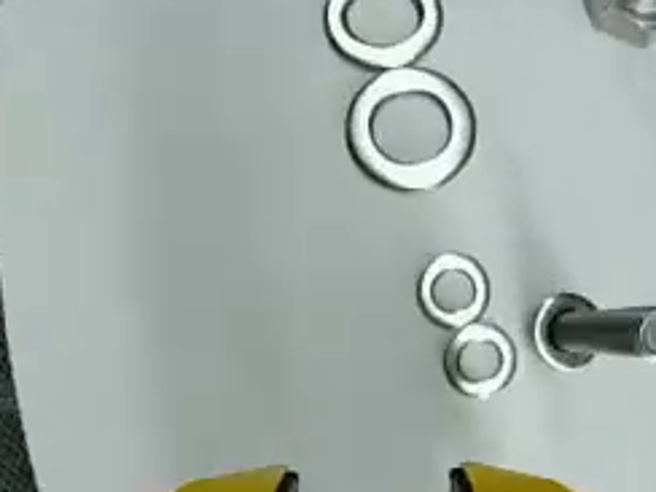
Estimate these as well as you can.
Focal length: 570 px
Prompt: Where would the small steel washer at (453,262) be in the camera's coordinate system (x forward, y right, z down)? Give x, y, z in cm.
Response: (14.8, 2.7, 1.1)

